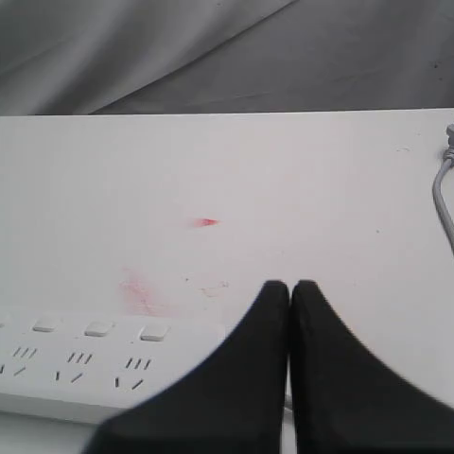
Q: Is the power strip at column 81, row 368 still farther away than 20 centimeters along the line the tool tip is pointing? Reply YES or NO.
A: NO.
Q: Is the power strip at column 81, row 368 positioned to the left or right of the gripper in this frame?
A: My answer: left.
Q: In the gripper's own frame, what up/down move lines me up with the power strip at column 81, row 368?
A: The gripper should go 13.0 centimeters down.
